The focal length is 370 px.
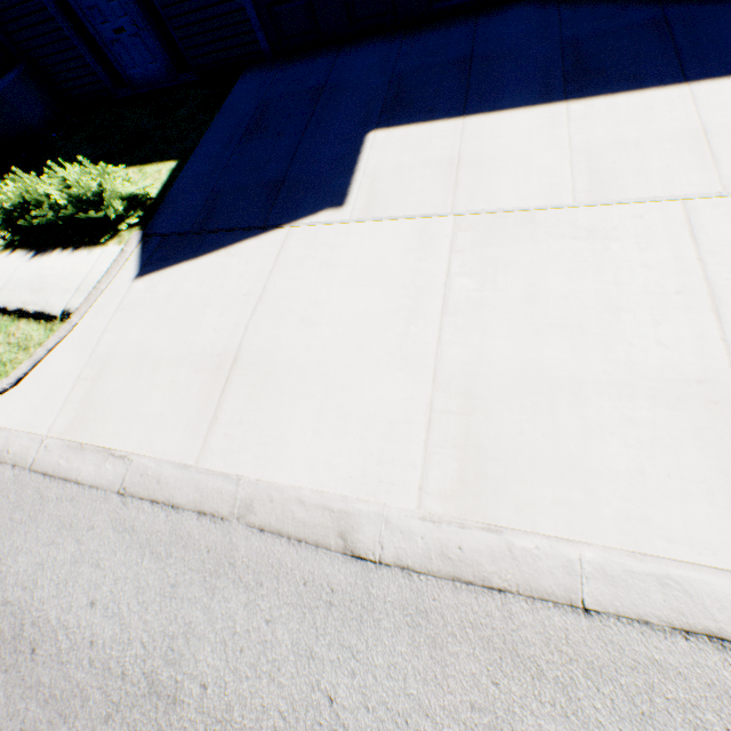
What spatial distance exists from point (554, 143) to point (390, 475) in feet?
14.0

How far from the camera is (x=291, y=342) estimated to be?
3807mm

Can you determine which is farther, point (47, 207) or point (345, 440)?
point (47, 207)

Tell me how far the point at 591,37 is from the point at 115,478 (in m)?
8.17

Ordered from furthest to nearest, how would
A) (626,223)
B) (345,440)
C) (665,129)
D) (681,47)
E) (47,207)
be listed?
(47,207) > (681,47) > (665,129) > (626,223) > (345,440)

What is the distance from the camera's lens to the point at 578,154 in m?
4.13

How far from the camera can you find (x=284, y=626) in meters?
2.64

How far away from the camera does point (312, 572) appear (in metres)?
2.77

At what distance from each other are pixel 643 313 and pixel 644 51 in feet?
13.6

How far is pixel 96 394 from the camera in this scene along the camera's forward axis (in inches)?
166

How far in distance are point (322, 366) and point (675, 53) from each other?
5.83 metres

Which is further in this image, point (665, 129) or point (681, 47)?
point (681, 47)

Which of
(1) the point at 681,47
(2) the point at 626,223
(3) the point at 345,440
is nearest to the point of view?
(3) the point at 345,440

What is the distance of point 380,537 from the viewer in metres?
2.75

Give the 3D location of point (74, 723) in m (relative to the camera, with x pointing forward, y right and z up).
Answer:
(2.69, -2.14, -2.64)

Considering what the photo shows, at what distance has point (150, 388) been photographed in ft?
13.3

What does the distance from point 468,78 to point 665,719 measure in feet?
23.2

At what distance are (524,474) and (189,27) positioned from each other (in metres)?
10.1

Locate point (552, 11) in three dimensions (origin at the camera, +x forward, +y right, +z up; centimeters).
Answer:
(570, 291, 551)

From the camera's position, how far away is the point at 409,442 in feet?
9.87

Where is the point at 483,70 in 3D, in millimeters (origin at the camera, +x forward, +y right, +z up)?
(5418, 1752, 4377)

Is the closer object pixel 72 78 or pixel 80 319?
pixel 80 319

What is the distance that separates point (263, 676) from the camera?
2.53 m
